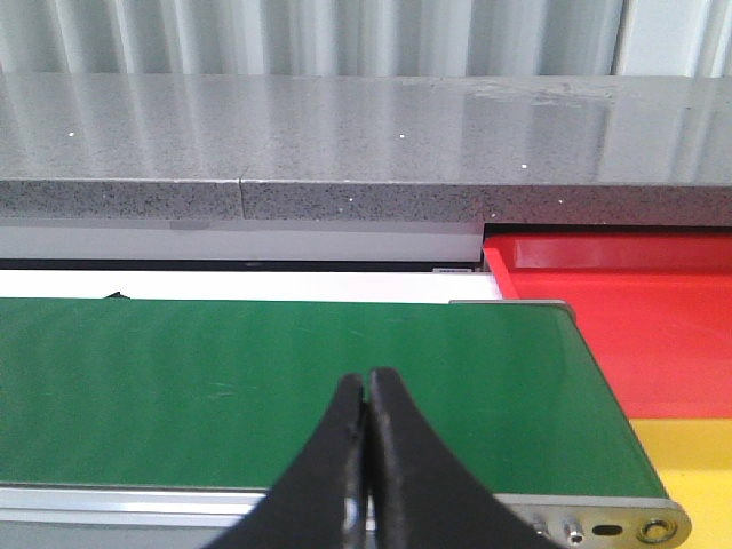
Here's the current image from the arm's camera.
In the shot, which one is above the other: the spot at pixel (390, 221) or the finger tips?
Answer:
the spot at pixel (390, 221)
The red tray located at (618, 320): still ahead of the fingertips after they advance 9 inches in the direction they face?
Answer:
yes
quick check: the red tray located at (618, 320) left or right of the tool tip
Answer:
right
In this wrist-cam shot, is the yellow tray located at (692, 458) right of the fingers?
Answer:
yes
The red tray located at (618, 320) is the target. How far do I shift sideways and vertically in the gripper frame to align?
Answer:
8.0 inches right, then 5.4 inches down
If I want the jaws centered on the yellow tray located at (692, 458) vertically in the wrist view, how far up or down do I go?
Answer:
5.9 inches down
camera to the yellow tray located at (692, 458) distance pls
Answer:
approximately 12.8 inches
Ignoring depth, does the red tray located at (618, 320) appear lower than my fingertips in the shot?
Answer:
no
